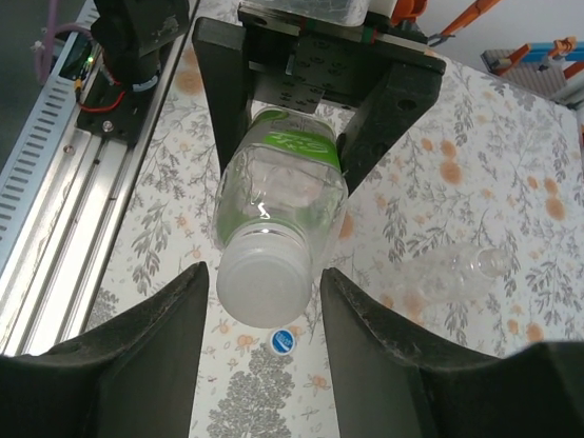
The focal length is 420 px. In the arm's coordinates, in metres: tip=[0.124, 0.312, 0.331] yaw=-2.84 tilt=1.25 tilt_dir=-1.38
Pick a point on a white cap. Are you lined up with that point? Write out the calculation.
White cap: at (264, 281)
Where the gripper would land if it went straight down: (262, 275)
Error right in the picture ≈ -0.004 m
Error up in the picture ≈ -0.005 m
Picture right, in the arm's axes = (cos(yaw), sin(yaw)) = (cos(-2.84), sin(-2.84)) = (-0.955, -0.297)
Picture up, in the arm's axes = (-sin(yaw), cos(yaw)) = (0.297, -0.955)
Move = error right × picture right + error up × picture up = -0.004 × (-0.955, -0.297) + (-0.005) × (0.297, -0.955) = (0.002, 0.006) m
Goal = tip + move = (0.124, 0.312) + (0.002, 0.006) = (0.126, 0.318) m
Distance to move = √(0.002² + 0.006²) = 0.006 m
Lined up (within 0.02 m)? 0.006 < 0.02, so yes
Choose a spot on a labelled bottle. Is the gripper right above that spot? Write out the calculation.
Labelled bottle: at (283, 190)
Where the gripper would land if it went straight down: (262, 275)
Error right in the picture ≈ 0.010 m
Error up in the picture ≈ 0.038 m
Picture right, in the arm's axes = (cos(yaw), sin(yaw)) = (cos(-2.84), sin(-2.84)) = (-0.955, -0.297)
Picture up, in the arm's axes = (-sin(yaw), cos(yaw)) = (0.297, -0.955)
Move = error right × picture right + error up × picture up = 0.010 × (-0.955, -0.297) + 0.038 × (0.297, -0.955) = (0.002, -0.039) m
Goal = tip + move = (0.124, 0.312) + (0.002, -0.039) = (0.126, 0.273) m
Distance to move = √(0.002² + (-0.039)²) = 0.039 m
Lined up (within 0.02 m)? 0.039 ≥ 0.02, so no
